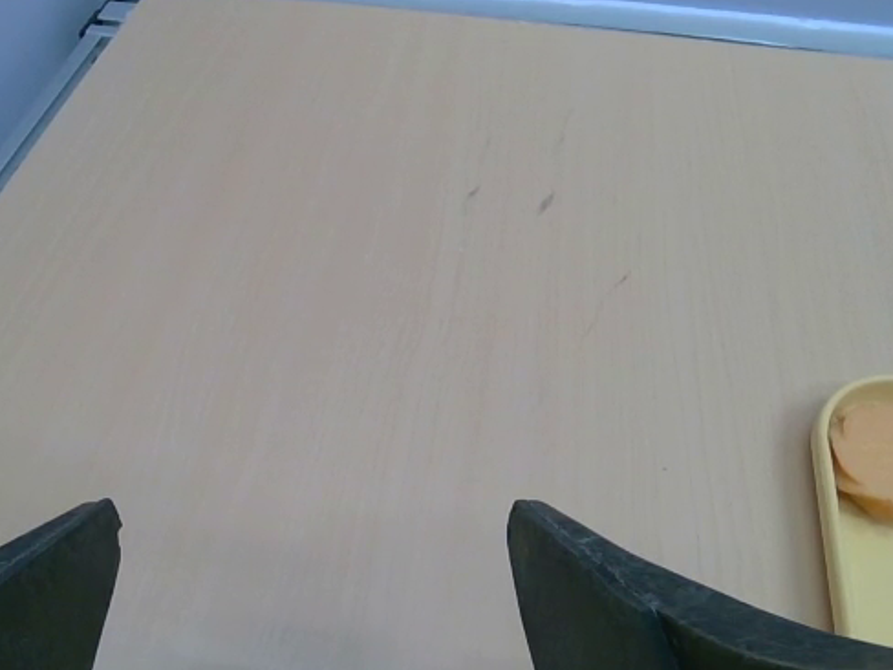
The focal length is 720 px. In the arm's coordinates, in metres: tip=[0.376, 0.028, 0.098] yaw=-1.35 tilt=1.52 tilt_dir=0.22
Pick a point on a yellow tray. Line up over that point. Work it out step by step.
Yellow tray: pixel (871, 555)
Going straight down, the gripper lands at: (328, 656)
Error right in the image ≈ 0.177 m
Error up in the image ≈ 0.029 m
Image right, in the arm's axes = (cos(yaw), sin(yaw)) = (cos(-1.35), sin(-1.35)) = (0.219, -0.976)
Image up, in the arm's axes = (-sin(yaw), cos(yaw)) = (0.976, 0.219)
Move = error right · image right + error up · image up = 0.177 · (0.219, -0.976) + 0.029 · (0.976, 0.219) = (0.067, -0.166) m
New position = tip + move = (0.376, 0.028) + (0.067, -0.166) = (0.443, -0.138) m
Length of the move = √(0.067² + (-0.166)²) = 0.179 m
Lined up before moving (within 0.02 m)? 0.179 ≥ 0.02, so no
